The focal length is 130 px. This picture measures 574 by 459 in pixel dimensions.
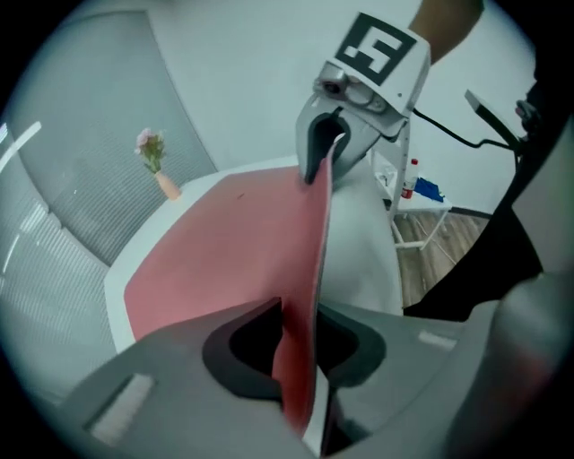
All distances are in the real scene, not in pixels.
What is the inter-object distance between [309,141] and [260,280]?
17.6cm

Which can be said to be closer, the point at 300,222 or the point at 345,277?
the point at 345,277

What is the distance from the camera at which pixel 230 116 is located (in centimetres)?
83.9

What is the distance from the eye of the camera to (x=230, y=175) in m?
0.394

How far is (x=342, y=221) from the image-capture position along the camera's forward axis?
0.170 meters

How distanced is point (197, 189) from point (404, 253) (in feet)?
4.177

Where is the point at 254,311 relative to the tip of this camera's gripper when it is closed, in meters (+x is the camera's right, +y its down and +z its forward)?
(-0.028, -0.002, -0.034)

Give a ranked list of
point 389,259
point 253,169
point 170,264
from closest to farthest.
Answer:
point 389,259
point 170,264
point 253,169

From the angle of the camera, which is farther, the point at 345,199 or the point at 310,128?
the point at 345,199

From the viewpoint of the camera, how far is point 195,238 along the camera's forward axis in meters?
0.204

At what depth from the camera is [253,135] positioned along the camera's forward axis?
940 mm

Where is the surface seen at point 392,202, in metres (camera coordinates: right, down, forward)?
(0.526, -0.135, 0.571)

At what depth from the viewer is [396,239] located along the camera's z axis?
83.2cm

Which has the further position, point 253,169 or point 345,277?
point 253,169

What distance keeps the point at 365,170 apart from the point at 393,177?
709 mm

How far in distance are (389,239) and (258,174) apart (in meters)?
0.304

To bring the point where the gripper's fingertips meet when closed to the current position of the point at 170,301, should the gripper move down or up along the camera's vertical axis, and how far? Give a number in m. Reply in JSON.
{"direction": "down", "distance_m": 0.045}

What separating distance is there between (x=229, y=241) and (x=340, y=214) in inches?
6.18

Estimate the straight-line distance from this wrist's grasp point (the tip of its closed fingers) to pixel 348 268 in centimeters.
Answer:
5.8

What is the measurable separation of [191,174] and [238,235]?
109.1cm

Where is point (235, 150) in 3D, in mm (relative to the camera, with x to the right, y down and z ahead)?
(-449, -686, 1036)

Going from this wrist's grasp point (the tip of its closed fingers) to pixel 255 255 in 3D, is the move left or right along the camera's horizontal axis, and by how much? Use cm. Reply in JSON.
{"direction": "left", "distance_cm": 4.5}

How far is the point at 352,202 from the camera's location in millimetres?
189

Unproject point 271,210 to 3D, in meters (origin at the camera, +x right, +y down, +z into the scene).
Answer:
(-0.024, -0.028, 0.201)

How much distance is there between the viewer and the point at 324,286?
122 mm

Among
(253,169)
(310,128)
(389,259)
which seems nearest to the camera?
(389,259)

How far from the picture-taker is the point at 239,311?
7.4 centimetres
